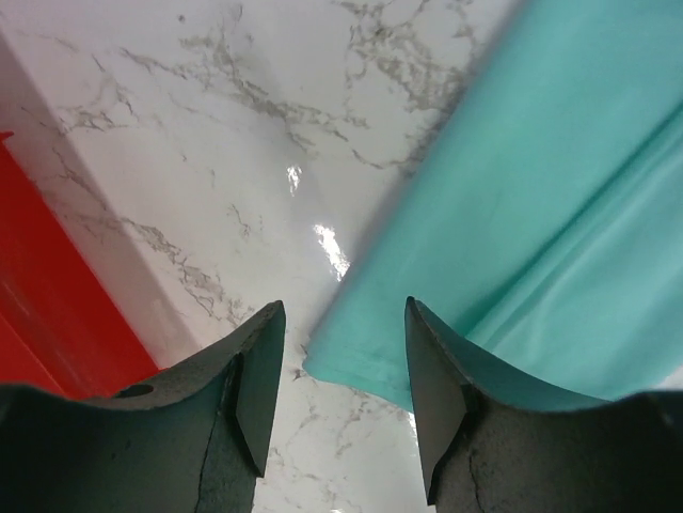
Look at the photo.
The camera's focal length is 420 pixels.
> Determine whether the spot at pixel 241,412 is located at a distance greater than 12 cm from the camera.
No.
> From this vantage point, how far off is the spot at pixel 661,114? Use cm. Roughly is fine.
It's roughly 20 cm from the lens.
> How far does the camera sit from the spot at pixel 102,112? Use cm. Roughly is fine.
About 20 cm from the camera.
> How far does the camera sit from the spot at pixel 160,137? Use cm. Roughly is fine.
The depth is 21 cm.
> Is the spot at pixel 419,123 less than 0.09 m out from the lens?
No.
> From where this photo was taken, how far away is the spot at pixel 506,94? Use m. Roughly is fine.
It's roughly 0.20 m from the lens.
